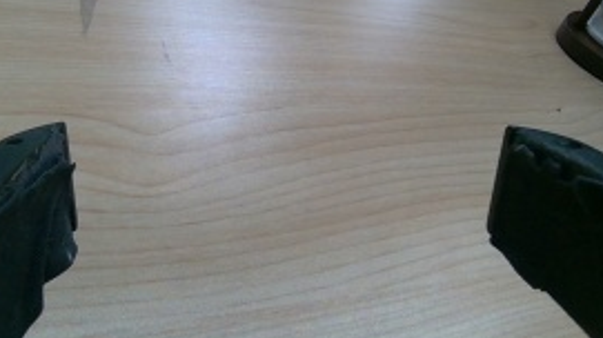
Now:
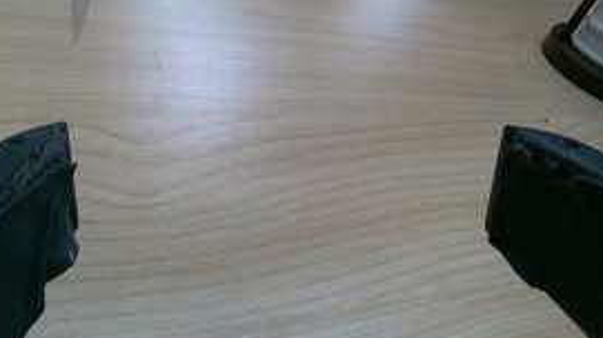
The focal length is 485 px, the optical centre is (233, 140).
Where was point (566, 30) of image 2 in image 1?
[581, 18]
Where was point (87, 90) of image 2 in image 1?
[96, 81]
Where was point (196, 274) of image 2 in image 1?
[204, 262]
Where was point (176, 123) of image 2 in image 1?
[184, 114]
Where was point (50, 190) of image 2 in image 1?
on the gripper
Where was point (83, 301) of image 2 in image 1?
[92, 288]
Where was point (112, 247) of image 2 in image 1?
[120, 236]
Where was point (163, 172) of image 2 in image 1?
[171, 162]
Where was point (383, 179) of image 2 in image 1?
[392, 168]
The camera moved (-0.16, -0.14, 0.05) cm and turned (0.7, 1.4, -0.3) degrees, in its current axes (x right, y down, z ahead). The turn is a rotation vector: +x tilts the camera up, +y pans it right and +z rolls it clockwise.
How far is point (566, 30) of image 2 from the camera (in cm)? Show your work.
In image 1: (581, 18)
Lens distortion: small
With the camera's turn undone = (581, 18) rotated by (-0.7, -1.4, 0.3) degrees = (563, 28)
Disparity in x = 563 - 566 = -3 px, too small to triangulate
Depth by eye ≈ 31.7 cm
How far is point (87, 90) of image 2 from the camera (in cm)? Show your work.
In image 1: (96, 81)
Lens distortion: small
With the camera's turn undone = (96, 81) rotated by (-0.7, -1.4, 0.3) degrees = (84, 86)
Disparity in y = 86 - 90 = -4 px, too small to triangulate
Depth by eye ≈ 19.3 cm
